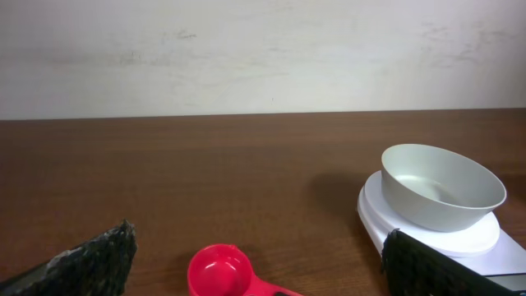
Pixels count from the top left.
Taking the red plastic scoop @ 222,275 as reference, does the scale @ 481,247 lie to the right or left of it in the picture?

right

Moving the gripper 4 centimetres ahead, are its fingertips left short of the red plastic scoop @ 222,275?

yes

